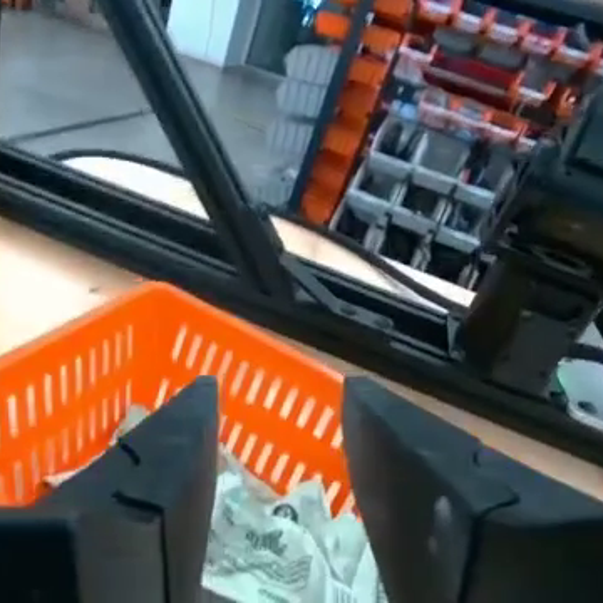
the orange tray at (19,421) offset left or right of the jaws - 0.072 m left.
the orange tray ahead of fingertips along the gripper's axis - 0.043 m.
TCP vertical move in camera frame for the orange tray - Down.
